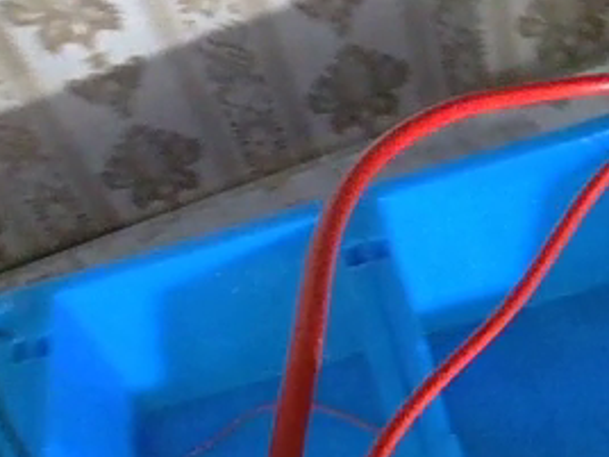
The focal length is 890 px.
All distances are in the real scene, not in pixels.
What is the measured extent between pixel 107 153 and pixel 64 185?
37 mm

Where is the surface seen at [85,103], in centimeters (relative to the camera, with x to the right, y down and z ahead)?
(-13.2, -7.5, 52.6)

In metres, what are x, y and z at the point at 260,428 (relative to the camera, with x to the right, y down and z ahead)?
(-0.023, 0.102, 0.457)

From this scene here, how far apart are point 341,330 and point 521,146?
131 millimetres

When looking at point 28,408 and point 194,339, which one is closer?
point 28,408

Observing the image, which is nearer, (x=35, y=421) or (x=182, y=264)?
(x=35, y=421)

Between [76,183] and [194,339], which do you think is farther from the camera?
[76,183]

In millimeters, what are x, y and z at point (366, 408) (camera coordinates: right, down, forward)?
(31, 90, 449)

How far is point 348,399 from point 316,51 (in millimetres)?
213

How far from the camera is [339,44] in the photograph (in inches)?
21.36

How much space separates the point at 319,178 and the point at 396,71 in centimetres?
8.4

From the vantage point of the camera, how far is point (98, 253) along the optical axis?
1.918ft

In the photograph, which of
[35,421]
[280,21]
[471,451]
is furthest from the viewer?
[280,21]

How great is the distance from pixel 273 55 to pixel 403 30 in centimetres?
8.1

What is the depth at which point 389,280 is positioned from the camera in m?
0.360

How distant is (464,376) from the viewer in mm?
451

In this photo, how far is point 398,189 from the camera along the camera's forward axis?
389 mm

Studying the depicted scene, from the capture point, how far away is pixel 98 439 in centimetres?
40.3

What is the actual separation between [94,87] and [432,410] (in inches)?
11.83

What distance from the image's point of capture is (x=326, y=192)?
1.843ft

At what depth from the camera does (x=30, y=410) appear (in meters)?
0.364

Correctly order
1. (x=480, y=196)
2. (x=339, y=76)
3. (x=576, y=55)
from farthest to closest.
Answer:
(x=576, y=55), (x=339, y=76), (x=480, y=196)

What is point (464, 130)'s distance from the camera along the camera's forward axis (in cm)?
55.8
